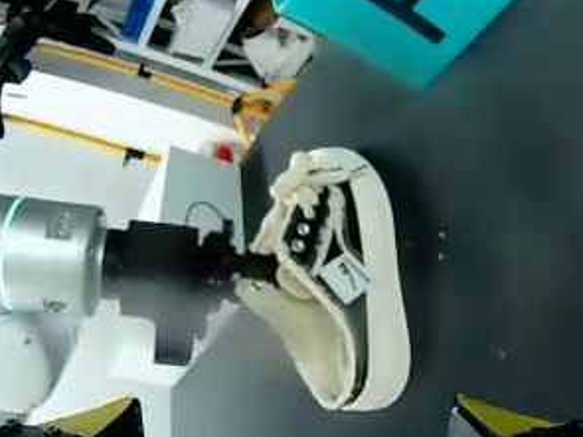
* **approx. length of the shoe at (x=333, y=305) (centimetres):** 21.1
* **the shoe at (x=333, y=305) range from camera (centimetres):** 30.4
